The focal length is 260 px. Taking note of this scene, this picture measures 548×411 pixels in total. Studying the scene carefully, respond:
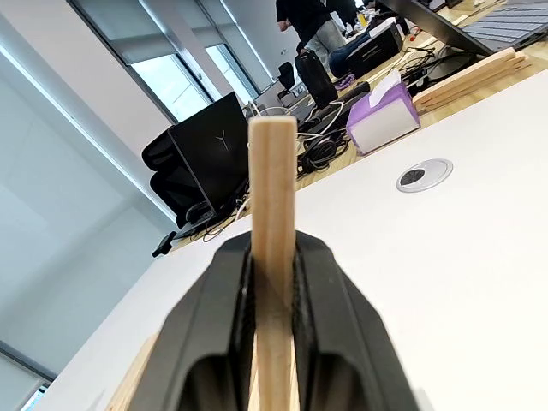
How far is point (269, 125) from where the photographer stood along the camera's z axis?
0.07 m

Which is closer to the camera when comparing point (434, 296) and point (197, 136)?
point (434, 296)

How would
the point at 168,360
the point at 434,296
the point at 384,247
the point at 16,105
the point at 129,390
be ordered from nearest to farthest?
1. the point at 168,360
2. the point at 434,296
3. the point at 384,247
4. the point at 129,390
5. the point at 16,105

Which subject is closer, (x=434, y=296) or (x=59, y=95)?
(x=434, y=296)

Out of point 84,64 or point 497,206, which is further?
point 84,64

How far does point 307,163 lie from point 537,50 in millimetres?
380

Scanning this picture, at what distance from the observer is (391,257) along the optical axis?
237 millimetres

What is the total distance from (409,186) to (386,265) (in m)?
0.11

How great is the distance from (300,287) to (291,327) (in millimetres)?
24

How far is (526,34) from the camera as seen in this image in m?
0.39

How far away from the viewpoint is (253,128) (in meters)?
0.07

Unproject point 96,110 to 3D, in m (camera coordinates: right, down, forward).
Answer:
(-1.065, -0.664, 1.564)

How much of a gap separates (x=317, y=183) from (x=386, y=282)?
27.1 cm

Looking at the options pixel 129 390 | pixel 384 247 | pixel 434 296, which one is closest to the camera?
pixel 434 296

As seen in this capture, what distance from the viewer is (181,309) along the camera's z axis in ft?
0.21

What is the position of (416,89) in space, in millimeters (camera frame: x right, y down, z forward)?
(295, -272, 538)

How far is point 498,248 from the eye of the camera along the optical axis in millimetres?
183

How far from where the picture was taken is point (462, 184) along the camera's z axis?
24.8 cm

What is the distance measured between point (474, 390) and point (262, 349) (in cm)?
12.8

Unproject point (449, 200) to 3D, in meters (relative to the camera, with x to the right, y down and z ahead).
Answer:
(0.165, -0.019, 0.244)

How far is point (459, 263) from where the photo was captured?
0.19 metres

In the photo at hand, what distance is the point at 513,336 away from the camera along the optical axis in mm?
142
